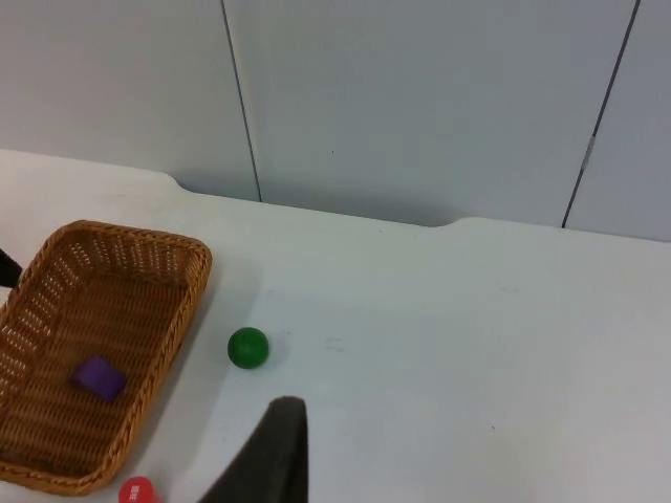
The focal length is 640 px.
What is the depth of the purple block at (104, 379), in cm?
65.3
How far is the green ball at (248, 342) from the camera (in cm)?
67.1
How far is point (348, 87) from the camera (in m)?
0.714
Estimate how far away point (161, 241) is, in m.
0.726
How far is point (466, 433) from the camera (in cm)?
63.3
